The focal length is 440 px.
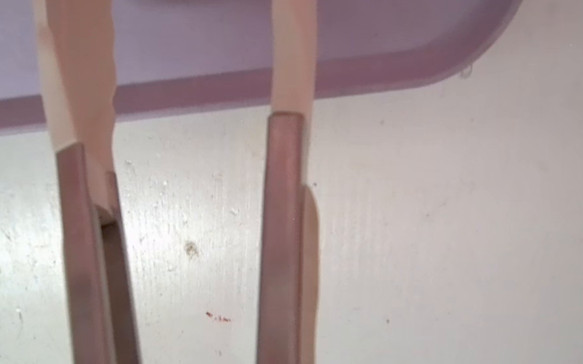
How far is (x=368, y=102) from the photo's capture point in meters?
0.183

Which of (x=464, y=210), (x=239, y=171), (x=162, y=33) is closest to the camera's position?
(x=162, y=33)

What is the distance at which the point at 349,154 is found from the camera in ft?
0.617

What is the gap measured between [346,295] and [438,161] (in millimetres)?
67

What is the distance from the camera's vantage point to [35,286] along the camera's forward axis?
17.7 cm

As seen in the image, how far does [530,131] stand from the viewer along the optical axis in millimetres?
202

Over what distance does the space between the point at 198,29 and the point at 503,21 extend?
0.110m

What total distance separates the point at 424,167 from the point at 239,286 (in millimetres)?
91

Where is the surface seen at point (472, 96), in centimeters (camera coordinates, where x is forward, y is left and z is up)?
(19.2, -6.7, 3.0)

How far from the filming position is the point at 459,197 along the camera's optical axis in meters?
0.206

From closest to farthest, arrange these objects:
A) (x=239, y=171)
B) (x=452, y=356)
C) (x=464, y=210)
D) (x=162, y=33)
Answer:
1. (x=162, y=33)
2. (x=239, y=171)
3. (x=464, y=210)
4. (x=452, y=356)

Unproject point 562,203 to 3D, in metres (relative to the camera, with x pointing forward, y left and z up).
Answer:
(0.217, -0.113, -0.010)

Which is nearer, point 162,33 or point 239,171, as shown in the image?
point 162,33

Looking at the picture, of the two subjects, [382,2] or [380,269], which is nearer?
[382,2]

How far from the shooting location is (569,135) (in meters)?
0.206

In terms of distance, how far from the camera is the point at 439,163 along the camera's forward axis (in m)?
0.198

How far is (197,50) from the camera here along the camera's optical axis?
0.161 meters

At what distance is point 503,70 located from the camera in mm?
191

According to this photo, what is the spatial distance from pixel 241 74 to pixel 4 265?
0.415 feet

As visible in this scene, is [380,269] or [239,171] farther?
[380,269]

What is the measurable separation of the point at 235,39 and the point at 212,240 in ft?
0.252

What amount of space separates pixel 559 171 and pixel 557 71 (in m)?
0.040

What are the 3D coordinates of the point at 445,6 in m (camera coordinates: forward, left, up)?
(0.177, -0.052, 0.058)
